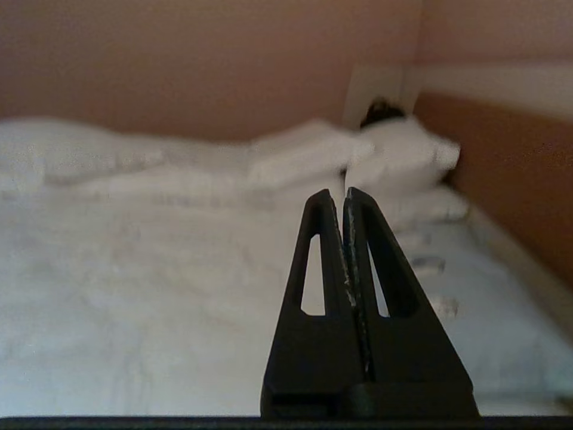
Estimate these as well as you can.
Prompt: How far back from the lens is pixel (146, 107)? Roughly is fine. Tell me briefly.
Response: Looking through the camera, pixel (146, 107) is about 2.5m away.

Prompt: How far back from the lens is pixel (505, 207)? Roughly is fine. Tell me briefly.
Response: Looking through the camera, pixel (505, 207) is about 1.0m away.

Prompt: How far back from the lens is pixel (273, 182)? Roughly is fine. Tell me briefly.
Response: Looking through the camera, pixel (273, 182) is about 1.3m away.

